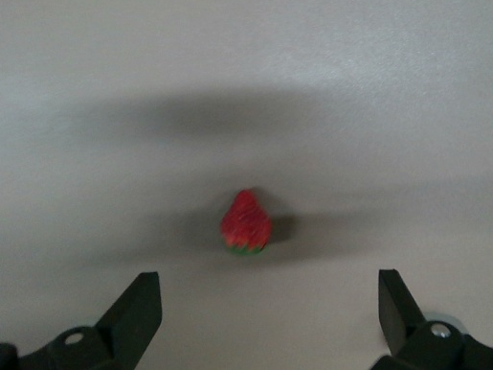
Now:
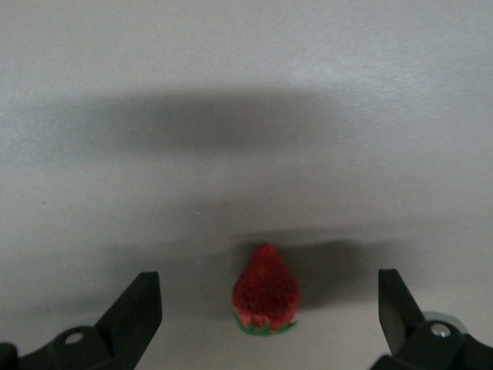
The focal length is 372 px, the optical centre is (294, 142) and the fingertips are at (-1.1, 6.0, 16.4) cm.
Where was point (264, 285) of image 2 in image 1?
[243, 217]
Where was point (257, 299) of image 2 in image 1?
[238, 227]
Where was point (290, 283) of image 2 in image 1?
[264, 215]
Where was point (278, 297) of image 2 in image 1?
[254, 225]
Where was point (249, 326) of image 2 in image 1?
[231, 246]
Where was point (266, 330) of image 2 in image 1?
[244, 249]
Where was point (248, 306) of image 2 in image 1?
[231, 232]
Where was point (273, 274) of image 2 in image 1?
[250, 210]
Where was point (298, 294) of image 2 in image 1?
[271, 223]
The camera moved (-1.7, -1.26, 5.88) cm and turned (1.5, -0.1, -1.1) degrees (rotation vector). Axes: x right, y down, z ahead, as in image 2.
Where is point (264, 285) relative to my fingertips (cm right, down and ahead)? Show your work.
Match in image 1: (243, 217)
Lens distortion: small
With the camera's turn undone = (243, 217) rotated by (-1.5, 0.1, 1.1) degrees = (242, 226)
Shift in y = 226 − 285 = -59 px
Pixels from centre = 226 − 142 = 84 px
Depth = (focal length × move down − pixels from centre × move ahead) ÷ shift = (372 × (-1.26) − 84 × 5.88) ÷ (-59) = (-468.72 − 493.92) ÷ (-59) = -962.64 ÷ (-59) = 16.3 cm
Right of the camera = (x − centre x) × depth ÷ focal length = (264 − 294) × 16.3 ÷ 372 = -1.3 cm
Down from the camera = (y − centre y) × depth ÷ focal length = (285 − 142) × 16.3 ÷ 372 = 6.3 cm
From the fingertips = (right, down, depth) − fingertips = (-1.3, 6.3, 16.3) − (-1.1, 6.0, 16.4) = (-0.2, 0.3, -0.1) cm
Between the fingers? yes
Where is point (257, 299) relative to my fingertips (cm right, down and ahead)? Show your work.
Match in image 1: (238, 227)
Lens distortion: small
With the camera's turn undone = (238, 227) rotated by (-1.5, 0.1, 1.1) degrees = (237, 236)
Shift in y = 236 − 299 = -63 px
Pixels from centre = 236 − 142 = 94 px
Depth = (focal length × move down − pixels from centre × move ahead) ÷ shift = (372 × (-1.26) − 94 × 5.88) ÷ (-63) = (-468.72 − 552.72) ÷ (-63) = -1021.44 ÷ (-63) = 16.2 cm
Right of the camera = (x − centre x) × depth ÷ focal length = (257 − 294) × 16.2 ÷ 372 = -1.6 cm
Down from the camera = (y − centre y) × depth ÷ focal length = (299 − 142) × 16.2 ÷ 372 = 6.8 cm
From the fingertips = (right, down, depth) − fingertips = (-1.6, 6.8, 16.2) − (-1.1, 6.0, 16.4) = (-0.5, 0.8, -0.2) cm
Between the fingers? yes
